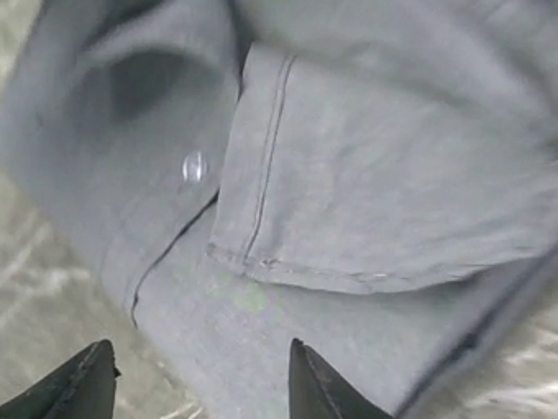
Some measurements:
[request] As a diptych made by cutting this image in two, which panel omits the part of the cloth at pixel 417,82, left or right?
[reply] left
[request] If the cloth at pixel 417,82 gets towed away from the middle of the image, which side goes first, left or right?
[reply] right
